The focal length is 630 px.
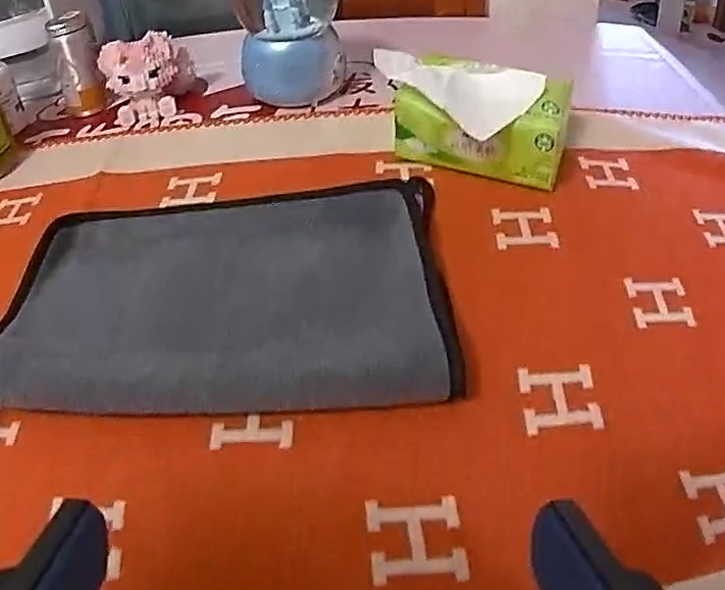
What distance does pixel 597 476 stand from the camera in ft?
1.016

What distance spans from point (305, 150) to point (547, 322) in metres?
0.264

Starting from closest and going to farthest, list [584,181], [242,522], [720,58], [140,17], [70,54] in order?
[242,522] → [584,181] → [70,54] → [140,17] → [720,58]

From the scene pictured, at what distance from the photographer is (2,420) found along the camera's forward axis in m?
0.345

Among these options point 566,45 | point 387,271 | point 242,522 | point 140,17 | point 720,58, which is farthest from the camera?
point 720,58

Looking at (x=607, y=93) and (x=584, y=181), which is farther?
(x=607, y=93)

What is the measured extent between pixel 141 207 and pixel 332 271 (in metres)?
0.191

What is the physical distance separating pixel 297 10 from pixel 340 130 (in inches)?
4.88

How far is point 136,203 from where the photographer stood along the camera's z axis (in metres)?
0.494

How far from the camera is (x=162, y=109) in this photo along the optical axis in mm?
593

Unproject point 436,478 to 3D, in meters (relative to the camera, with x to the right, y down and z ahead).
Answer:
(0.040, 0.095, 0.314)

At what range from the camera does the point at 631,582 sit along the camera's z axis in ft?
0.295

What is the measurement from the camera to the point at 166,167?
1.743ft

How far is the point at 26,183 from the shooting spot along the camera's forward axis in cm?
53.5

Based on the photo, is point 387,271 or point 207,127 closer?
point 387,271

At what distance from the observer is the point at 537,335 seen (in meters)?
0.380

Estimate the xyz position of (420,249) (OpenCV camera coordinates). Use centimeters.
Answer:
(3.8, -3.0, 40.7)

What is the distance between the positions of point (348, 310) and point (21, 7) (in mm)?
556

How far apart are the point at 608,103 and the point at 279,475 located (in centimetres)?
49.6

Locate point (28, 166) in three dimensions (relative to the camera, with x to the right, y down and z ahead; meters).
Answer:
(-0.334, -0.134, 0.556)

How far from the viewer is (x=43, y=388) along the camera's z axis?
1.104ft

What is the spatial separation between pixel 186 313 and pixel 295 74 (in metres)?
0.286

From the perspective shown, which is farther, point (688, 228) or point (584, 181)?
point (584, 181)
